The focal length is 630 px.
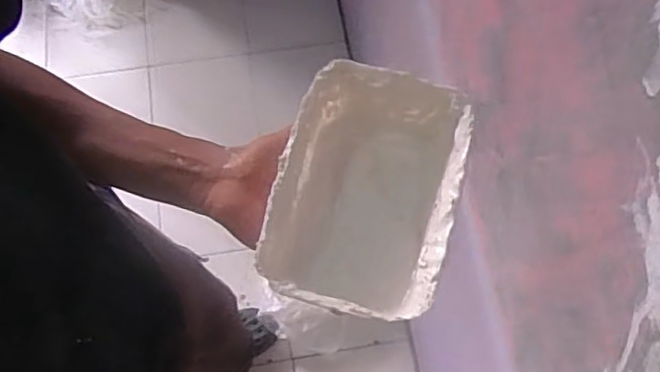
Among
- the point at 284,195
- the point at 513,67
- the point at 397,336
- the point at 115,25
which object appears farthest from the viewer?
the point at 115,25

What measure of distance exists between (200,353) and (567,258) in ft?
3.526

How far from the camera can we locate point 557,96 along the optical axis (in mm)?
591

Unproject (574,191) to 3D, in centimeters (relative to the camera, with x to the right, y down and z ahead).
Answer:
(22.7, 0.5, 58.6)

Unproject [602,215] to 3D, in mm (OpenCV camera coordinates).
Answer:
(234, 25, 540)

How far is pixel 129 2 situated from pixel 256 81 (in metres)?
0.508

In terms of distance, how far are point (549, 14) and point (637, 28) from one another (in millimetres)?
151

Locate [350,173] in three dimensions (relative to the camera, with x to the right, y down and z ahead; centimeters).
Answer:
(1.6, -1.0, 48.1)

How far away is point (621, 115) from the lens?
19.17 inches

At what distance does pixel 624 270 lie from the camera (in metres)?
0.516

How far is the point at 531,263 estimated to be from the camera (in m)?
0.717

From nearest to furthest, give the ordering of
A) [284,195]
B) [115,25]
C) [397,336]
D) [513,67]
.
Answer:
[284,195]
[513,67]
[397,336]
[115,25]

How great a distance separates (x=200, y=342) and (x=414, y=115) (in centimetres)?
110.6

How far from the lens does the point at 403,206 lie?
47.6 cm

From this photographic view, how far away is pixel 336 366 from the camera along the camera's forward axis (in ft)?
5.395

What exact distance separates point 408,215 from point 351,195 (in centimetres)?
4.5

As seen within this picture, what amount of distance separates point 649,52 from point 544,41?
177 mm

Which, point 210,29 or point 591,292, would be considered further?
point 210,29

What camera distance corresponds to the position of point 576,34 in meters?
0.542

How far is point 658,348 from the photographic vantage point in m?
0.480

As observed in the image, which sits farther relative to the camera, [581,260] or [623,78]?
[581,260]

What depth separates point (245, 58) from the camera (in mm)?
2045

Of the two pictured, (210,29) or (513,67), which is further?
(210,29)
